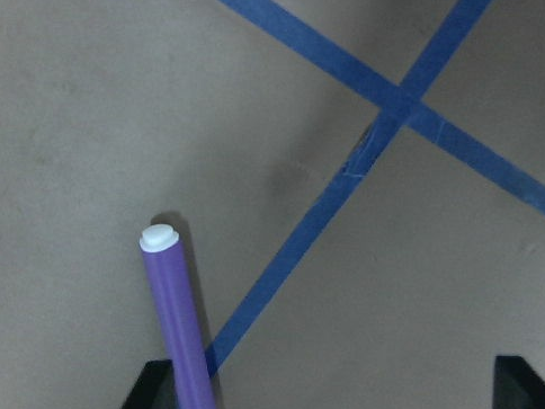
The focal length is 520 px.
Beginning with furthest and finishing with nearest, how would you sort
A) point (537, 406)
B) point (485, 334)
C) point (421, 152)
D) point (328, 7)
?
point (485, 334)
point (421, 152)
point (328, 7)
point (537, 406)

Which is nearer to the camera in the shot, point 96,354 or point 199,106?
point 199,106

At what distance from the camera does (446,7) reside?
0.176m

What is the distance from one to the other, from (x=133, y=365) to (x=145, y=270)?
0.053 metres

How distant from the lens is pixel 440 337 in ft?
0.775

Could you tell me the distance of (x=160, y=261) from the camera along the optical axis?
0.675 ft

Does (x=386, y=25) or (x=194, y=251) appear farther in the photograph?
(x=194, y=251)

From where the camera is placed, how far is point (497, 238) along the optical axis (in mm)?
215

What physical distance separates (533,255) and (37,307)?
0.690 ft

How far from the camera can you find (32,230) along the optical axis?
0.210 m

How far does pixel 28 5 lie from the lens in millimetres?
175

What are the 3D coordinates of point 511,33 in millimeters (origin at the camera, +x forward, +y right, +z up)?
(179, 85, 61)

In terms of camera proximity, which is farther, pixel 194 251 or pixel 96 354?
pixel 96 354

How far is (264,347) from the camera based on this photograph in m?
0.237

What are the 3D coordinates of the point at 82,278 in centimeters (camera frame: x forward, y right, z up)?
(22.0, -7.8, -3.1)

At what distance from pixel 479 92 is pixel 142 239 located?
14.0 centimetres

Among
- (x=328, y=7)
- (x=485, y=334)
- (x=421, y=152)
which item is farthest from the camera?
(x=485, y=334)

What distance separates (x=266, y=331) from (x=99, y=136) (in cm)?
10.9

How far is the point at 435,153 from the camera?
0.198m

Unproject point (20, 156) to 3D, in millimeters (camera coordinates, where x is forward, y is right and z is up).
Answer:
(197, -94, 18)

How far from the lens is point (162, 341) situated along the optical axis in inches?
9.25

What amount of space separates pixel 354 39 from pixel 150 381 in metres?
0.127

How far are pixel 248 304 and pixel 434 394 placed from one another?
10.2 centimetres
